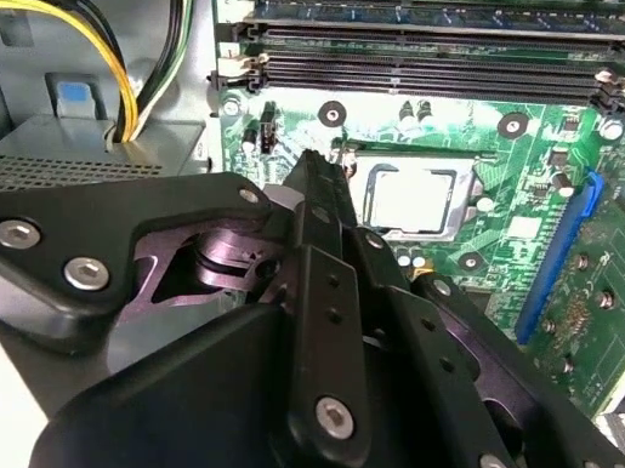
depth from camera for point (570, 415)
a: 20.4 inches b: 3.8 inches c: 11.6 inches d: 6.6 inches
b

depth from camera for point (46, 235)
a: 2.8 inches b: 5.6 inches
a

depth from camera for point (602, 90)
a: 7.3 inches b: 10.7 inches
a

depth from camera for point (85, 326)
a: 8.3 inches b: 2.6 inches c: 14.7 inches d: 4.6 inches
b

